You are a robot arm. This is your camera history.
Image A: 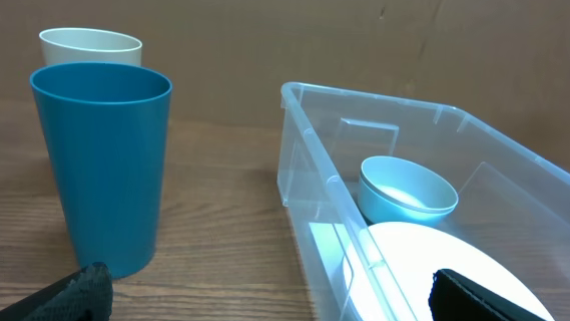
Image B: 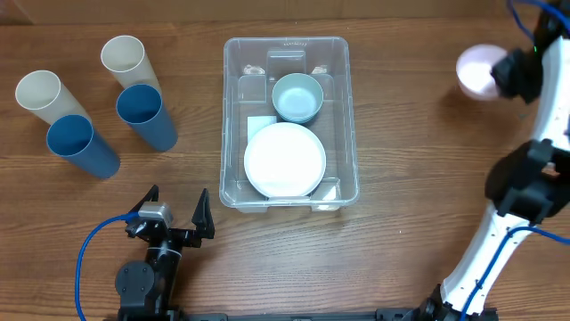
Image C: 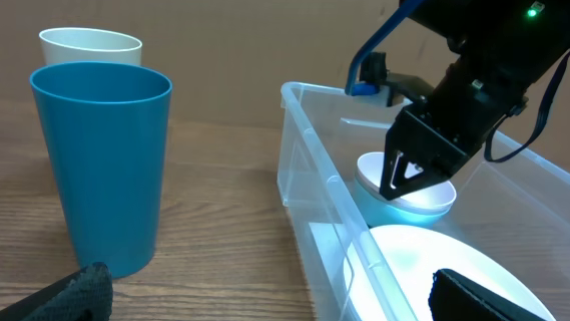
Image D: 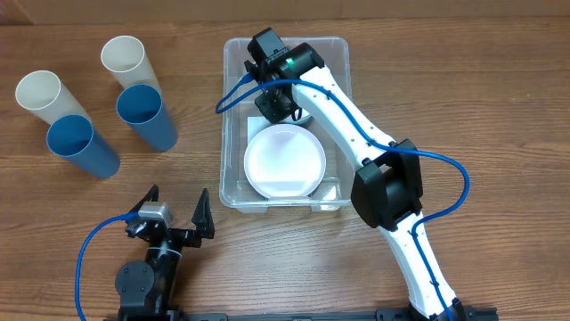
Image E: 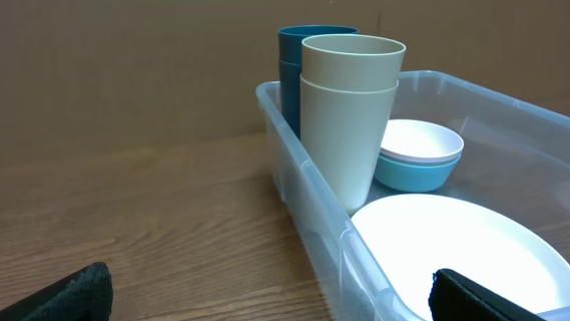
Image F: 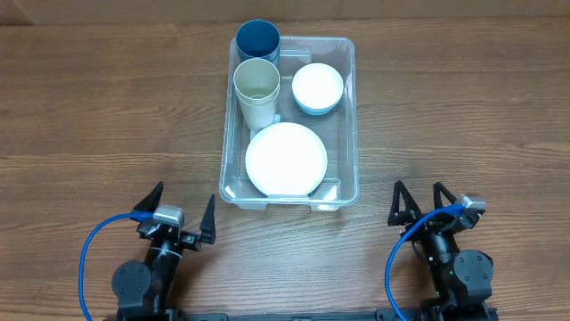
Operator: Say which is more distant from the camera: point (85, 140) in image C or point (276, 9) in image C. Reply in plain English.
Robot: Of point (85, 140) in image C and point (276, 9) in image C, the one farther from the camera is point (276, 9) in image C.
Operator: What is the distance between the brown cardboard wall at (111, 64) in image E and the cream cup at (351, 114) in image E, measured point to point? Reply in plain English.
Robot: The Euclidean distance from the brown cardboard wall at (111, 64) in image E to the cream cup at (351, 114) in image E measures 423 mm.
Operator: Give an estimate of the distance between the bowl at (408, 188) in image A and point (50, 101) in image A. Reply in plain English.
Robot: A string stretched from the bowl at (408, 188) in image A to point (50, 101) in image A would measure 423 mm.
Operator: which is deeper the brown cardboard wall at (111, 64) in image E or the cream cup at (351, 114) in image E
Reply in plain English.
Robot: Seen from the camera, of the brown cardboard wall at (111, 64) in image E and the cream cup at (351, 114) in image E the further one is the brown cardboard wall.
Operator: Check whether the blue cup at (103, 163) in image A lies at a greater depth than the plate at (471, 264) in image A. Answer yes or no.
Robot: no
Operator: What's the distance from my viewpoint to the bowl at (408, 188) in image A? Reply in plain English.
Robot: The picture puts the bowl at (408, 188) in image A at a depth of 463 mm.
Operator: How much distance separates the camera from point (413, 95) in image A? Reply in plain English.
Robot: Looking through the camera, point (413, 95) in image A is about 650 mm away.
